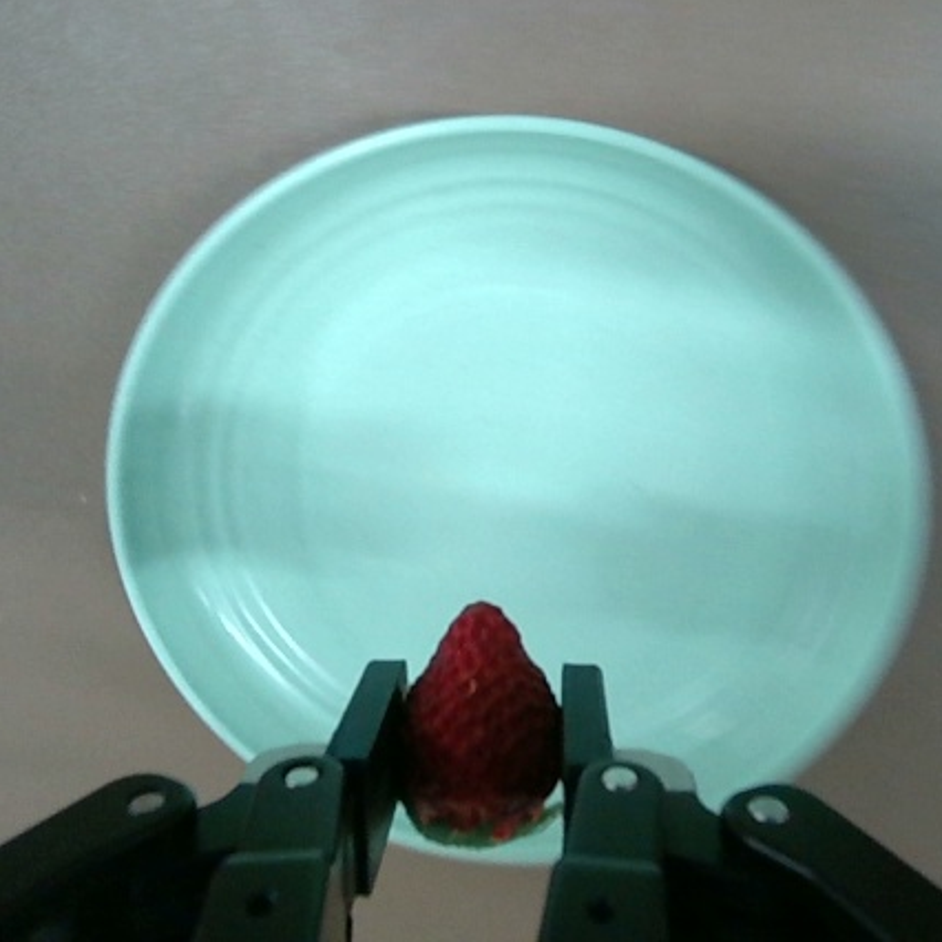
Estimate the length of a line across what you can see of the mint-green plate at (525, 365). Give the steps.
Actual span ≈ 19.1 cm
Opposite edges: (114, 409), (928, 491)
Span in pixels = √((928 − 114)² + (491 − 409)²) = 818 px
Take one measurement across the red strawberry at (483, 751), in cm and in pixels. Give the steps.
Actual span ≈ 3.8 cm
Opposite edges: (481, 839), (487, 605)
Span in pixels = √((487 − 481)² + (839 − 605)²) = 234 px
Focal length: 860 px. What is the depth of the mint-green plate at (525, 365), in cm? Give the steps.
Distance = focal length × actual span ÷ span in pixels = 860 × 19.1 ÷ 818 = 20.1 cm
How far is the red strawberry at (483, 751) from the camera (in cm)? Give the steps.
Distance = focal length × actual span ÷ span in pixels = 860 × 3.8 ÷ 234 = 14.0 cm
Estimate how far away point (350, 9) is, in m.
0.20
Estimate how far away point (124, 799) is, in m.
0.11
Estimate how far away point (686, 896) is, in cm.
10.7
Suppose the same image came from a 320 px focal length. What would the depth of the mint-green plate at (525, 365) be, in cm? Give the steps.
Distance = focal length × actual span ÷ span in pixels = 320 × 19.1 ÷ 818 = 7.5 cm
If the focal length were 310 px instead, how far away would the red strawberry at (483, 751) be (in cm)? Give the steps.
Distance = focal length × actual span ÷ span in pixels = 310 × 3.8 ÷ 234 = 5.0 cm
